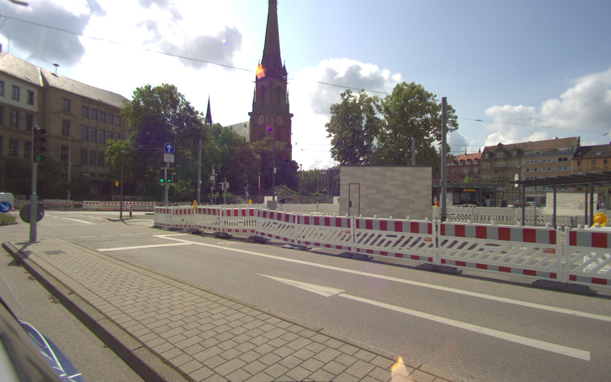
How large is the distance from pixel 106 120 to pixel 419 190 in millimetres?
69226

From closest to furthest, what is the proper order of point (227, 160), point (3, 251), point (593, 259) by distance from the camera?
point (3, 251), point (593, 259), point (227, 160)

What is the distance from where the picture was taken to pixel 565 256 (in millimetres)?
9799

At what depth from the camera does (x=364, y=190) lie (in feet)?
42.6

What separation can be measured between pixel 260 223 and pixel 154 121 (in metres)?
41.0

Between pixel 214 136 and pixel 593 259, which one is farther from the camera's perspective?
pixel 214 136

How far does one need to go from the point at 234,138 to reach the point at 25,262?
189 ft

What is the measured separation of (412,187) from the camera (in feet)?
41.8

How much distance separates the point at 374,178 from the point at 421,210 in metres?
2.24

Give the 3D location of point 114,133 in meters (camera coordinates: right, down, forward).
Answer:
(-38.81, -11.37, 65.95)

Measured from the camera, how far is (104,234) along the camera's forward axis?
13.3 m

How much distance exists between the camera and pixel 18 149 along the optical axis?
1985 inches

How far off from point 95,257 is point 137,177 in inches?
1943

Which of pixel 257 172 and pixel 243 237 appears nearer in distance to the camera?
pixel 243 237

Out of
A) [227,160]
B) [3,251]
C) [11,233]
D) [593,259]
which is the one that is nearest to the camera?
[3,251]

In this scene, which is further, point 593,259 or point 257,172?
point 257,172

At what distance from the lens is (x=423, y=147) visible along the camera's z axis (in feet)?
177

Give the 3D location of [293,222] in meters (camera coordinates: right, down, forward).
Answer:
(-0.23, 1.01, 10.04)

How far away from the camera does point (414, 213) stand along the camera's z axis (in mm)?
12733

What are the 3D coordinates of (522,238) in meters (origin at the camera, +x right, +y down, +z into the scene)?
(4.17, 0.90, 5.97)

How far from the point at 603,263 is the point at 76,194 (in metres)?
56.4

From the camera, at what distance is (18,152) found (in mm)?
50392

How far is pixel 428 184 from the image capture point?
12.7 m
